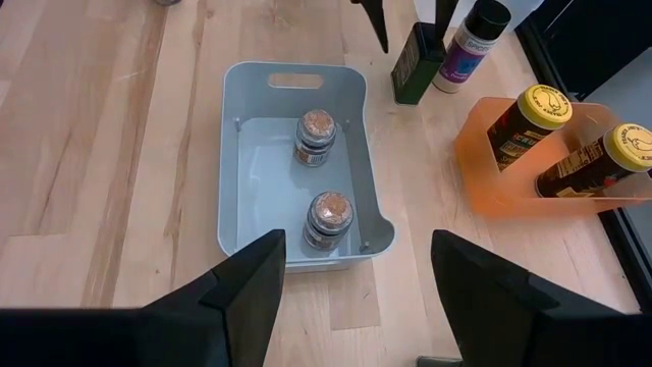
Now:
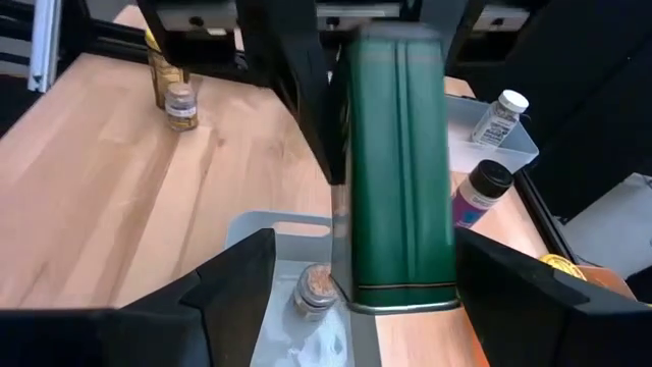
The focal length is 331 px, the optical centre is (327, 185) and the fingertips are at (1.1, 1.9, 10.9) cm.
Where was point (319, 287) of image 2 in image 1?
[317, 129]
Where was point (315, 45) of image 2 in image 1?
out of view
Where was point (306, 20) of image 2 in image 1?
out of view
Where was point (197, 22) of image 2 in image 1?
out of view
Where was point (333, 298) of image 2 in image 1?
[333, 134]
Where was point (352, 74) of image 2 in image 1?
out of view
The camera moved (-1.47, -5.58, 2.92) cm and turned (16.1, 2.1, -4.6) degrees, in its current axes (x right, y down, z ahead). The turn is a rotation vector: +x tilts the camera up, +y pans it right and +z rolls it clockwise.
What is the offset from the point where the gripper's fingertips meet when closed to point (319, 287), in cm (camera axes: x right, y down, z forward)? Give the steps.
Same point in image 1: (317, 129)
Lens distortion: small
Corrected for the turn = (317, 129) rotated by (-16.1, -2.1, 4.6) degrees = (306, 221)
Shift in y = 221 - 287 = -66 px
Pixels from centre = 221 - 185 = 36 px
Depth = (focal length * move down - pixels from centre * move ahead) / shift = (331 * (-5.58) - 36 * 2.92) / (-66) = (-1846.98 - 105.12) / (-66) = -1952.1 / (-66) = 29.6 cm
Right of the camera ~ -0.8 cm
Down from the camera ~ 9.3 cm
Offset = (right, down, depth) - fingertips = (-0.8, 9.3, 29.6) - (1.1, 1.9, 10.9) = (-1.9, 7.4, 18.7) cm
Would closing now pinch that exact spot? no
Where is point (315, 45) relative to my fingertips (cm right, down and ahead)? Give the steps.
Same point in image 1: out of view, so can't triangulate
Estimated depth ~ 12.5 cm
Right of the camera = (x - centre x) * depth / focal length = (315 - 327) * 12.5 / 331 = -0.5 cm
Down from the camera = (y - centre y) * depth / focal length = (45 - 185) * 12.5 / 331 = -5.3 cm
Offset = (right, down, depth) - fingertips = (-0.5, -5.3, 12.5) - (1.1, 1.9, 10.9) = (-1.6, -7.2, 1.6) cm
Would closing now pinch that exact spot? no
